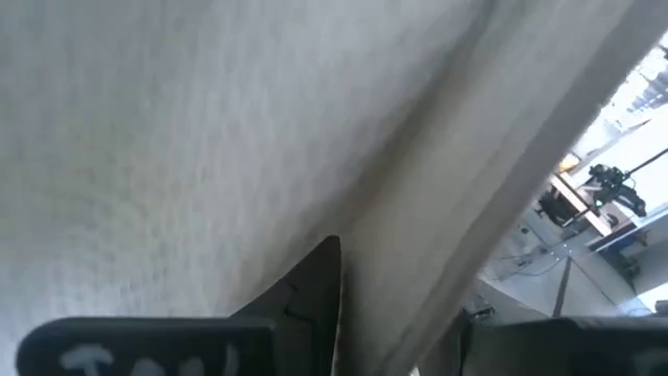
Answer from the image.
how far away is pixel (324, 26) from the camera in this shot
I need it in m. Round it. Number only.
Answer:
0.10
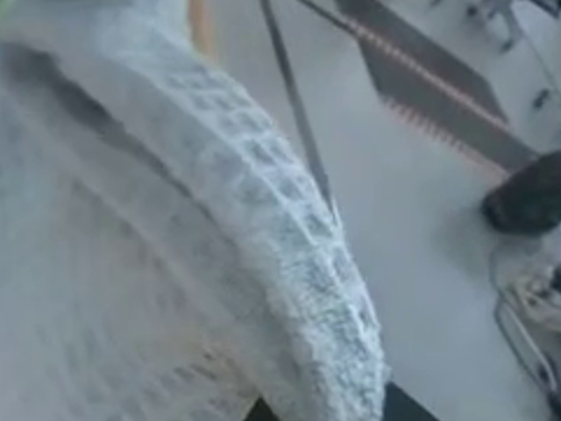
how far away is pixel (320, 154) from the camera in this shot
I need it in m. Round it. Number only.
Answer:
2.64
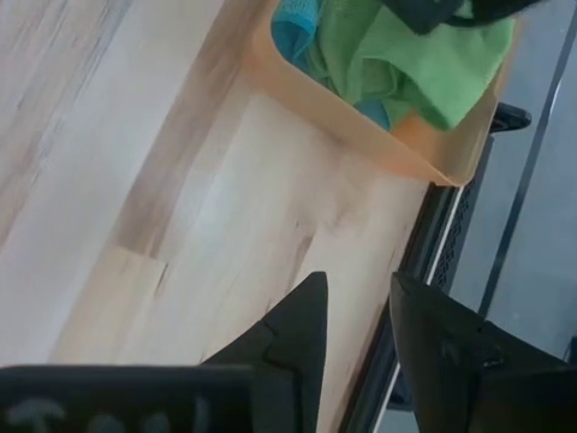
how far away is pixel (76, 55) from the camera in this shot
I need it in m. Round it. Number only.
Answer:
0.23
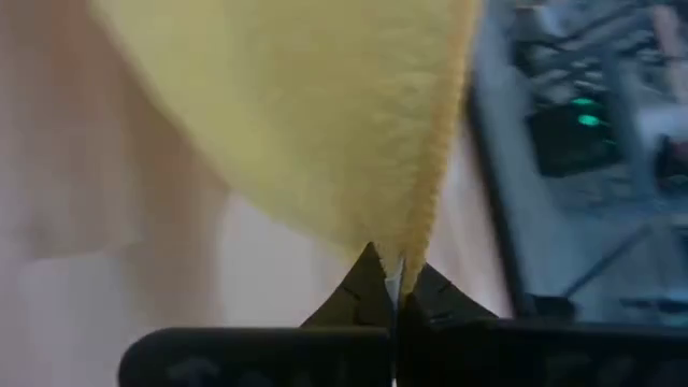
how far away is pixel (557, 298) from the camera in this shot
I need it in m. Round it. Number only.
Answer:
0.44
